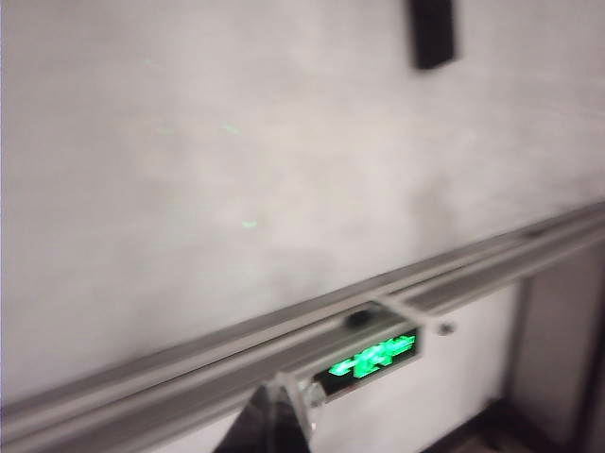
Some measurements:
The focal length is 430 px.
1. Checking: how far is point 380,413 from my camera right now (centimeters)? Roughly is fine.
approx. 121 cm
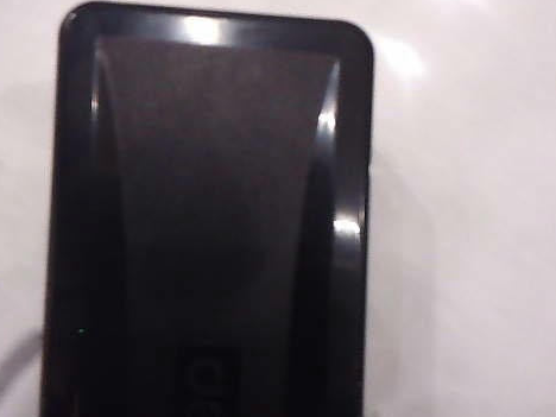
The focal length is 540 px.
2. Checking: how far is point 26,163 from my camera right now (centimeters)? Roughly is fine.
approx. 14 cm
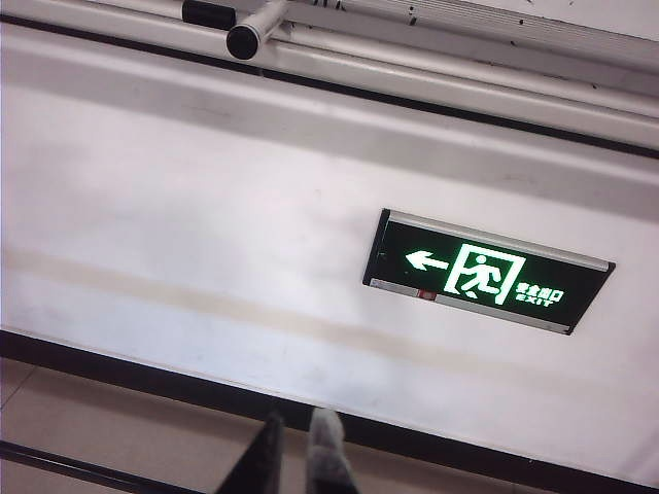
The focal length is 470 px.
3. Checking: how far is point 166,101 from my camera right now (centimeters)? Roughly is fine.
approx. 71 cm
